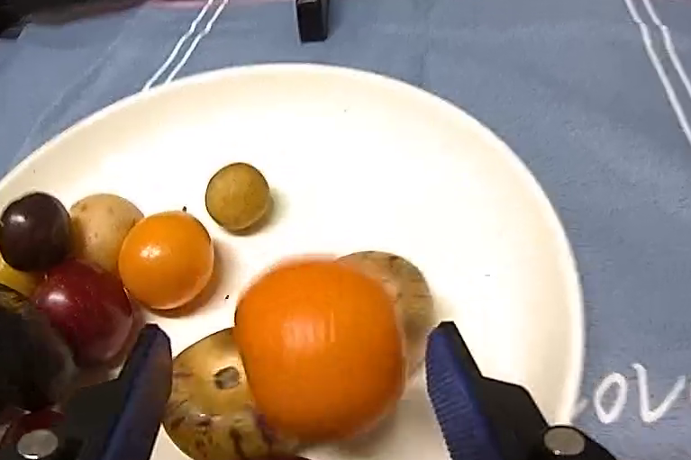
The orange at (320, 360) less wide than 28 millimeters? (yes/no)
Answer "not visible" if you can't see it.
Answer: no
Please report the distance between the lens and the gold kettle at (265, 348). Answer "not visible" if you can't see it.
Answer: not visible
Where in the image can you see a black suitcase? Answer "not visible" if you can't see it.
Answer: not visible
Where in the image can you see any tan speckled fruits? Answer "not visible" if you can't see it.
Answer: (216, 405)
